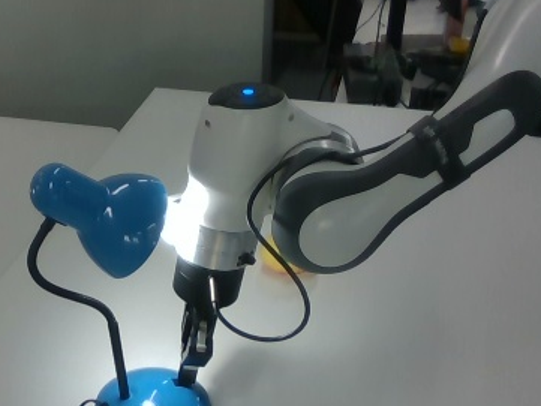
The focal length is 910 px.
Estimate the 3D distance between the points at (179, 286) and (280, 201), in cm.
17.6
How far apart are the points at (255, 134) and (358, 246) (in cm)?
14.3
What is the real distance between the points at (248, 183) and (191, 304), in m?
0.157
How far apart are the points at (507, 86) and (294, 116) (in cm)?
19.0
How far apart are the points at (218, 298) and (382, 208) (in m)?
0.220
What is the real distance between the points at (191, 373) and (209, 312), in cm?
10.7
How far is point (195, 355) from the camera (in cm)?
97.9
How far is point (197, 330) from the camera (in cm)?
98.6
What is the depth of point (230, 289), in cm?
96.4
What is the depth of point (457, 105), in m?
0.782
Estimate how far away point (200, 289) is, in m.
0.958
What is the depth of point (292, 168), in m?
0.856
